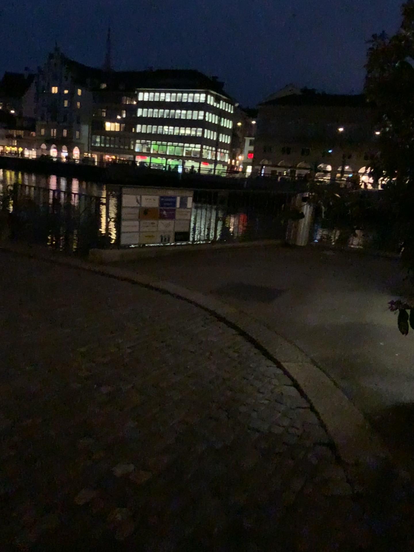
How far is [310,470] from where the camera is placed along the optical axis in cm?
225

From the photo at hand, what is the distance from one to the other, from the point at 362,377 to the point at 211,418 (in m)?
1.38

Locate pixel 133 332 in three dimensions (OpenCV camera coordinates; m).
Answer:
(-0.65, 0.56, 4.10)

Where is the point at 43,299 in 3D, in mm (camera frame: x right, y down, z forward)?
(-1741, 318, 4887)

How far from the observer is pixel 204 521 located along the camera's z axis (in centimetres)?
181

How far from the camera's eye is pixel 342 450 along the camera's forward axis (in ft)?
8.02

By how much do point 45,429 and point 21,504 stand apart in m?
0.57

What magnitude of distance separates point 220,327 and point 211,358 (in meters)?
0.85

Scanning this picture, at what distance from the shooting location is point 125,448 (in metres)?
2.27

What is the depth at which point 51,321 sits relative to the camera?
13.7 feet

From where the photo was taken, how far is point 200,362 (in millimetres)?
3543

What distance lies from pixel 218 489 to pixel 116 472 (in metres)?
0.46

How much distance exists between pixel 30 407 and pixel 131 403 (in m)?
0.57

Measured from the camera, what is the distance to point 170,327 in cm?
435

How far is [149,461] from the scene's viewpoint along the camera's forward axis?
7.15 ft

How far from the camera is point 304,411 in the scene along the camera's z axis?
9.38 feet

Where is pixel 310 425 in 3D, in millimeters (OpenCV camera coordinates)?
(615, 914, 2701)
